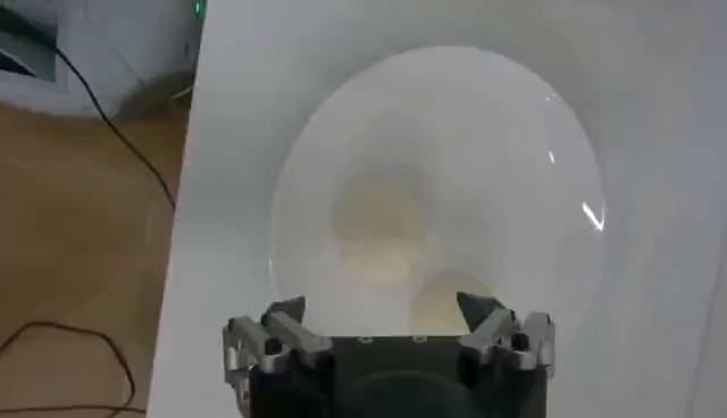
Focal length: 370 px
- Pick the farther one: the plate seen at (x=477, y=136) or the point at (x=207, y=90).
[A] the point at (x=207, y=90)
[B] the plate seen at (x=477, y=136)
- [B]
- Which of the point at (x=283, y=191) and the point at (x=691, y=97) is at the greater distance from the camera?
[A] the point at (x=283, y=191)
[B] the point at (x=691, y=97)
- [B]
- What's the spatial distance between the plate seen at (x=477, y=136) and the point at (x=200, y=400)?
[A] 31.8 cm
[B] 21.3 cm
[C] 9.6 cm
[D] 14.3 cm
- [A]
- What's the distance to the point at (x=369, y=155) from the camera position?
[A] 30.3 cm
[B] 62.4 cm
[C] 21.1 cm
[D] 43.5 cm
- [A]
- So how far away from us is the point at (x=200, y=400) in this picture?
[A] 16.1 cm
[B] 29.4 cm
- [B]
